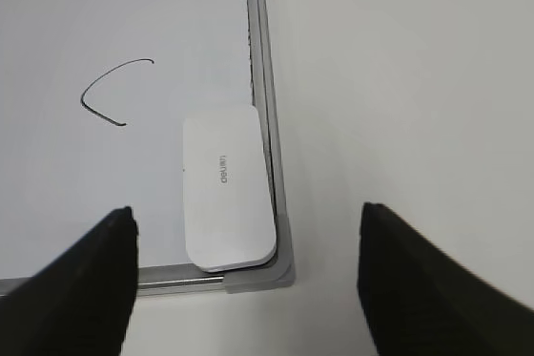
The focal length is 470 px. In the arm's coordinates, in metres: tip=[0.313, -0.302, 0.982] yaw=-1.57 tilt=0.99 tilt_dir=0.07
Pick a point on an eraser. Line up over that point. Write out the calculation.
Eraser: pixel (226, 186)
Where the gripper would land: (275, 354)
Offset right in the image: about -0.030 m
Offset up in the image: about 0.107 m
Image right, in the arm's axes = (cos(yaw), sin(yaw)) = (cos(-1.57), sin(-1.57)) = (0.001, -1.000)
Image up, in the arm's axes = (-sin(yaw), cos(yaw)) = (1.000, 0.001)
Move = offset right * image right + offset up * image up = -0.030 * (0.001, -1.000) + 0.107 * (1.000, 0.001) = (0.107, 0.030) m
Goal = tip + move = (0.313, -0.302) + (0.107, 0.030) = (0.420, -0.272) m
Length of the move = sqrt(0.107^2 + 0.030^2) = 0.111 m
Lined up to begin with (within 0.02 m)? 0.111 >= 0.02, so no
